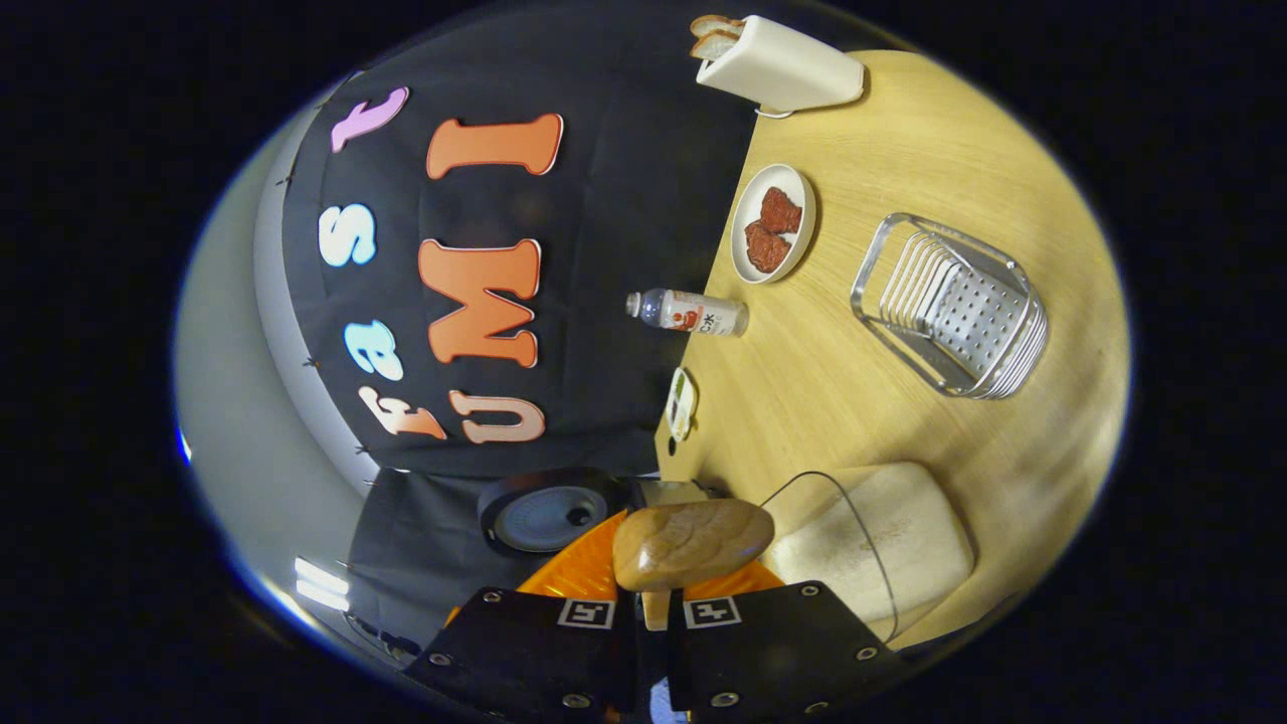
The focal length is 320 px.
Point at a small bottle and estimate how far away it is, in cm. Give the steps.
Position in the image: (672, 310)
Endpoints: (627, 303), (747, 319)
Size in pixels = √((747 − 627)² + (319 − 303)²) = 121 px
Real size ≈ 19.0 cm
Depth = focal length × real size ÷ size in pixels = 320 × 19.0 ÷ 121 = 50.2 cm
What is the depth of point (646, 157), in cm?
52.9
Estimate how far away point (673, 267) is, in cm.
70.6
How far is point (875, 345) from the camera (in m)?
0.25
